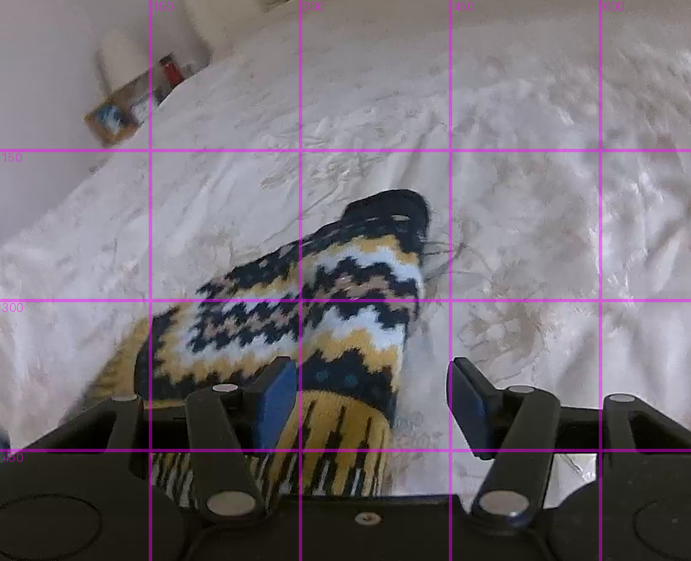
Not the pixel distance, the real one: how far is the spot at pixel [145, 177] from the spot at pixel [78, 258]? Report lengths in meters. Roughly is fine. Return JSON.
{"answer_m": 0.20}
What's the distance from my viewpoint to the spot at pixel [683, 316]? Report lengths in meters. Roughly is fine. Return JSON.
{"answer_m": 0.19}
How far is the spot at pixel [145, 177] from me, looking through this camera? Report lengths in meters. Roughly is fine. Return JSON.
{"answer_m": 0.70}
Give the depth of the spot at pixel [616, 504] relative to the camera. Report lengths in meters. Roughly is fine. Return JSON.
{"answer_m": 0.05}
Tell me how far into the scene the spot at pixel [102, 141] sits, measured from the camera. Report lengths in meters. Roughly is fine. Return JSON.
{"answer_m": 1.48}
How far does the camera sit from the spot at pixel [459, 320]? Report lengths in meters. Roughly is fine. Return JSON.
{"answer_m": 0.25}
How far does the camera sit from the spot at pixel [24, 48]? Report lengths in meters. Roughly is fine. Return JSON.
{"answer_m": 1.15}
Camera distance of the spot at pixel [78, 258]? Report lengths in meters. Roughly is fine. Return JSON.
{"answer_m": 0.56}
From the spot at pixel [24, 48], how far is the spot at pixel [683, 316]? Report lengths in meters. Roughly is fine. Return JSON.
{"answer_m": 1.81}
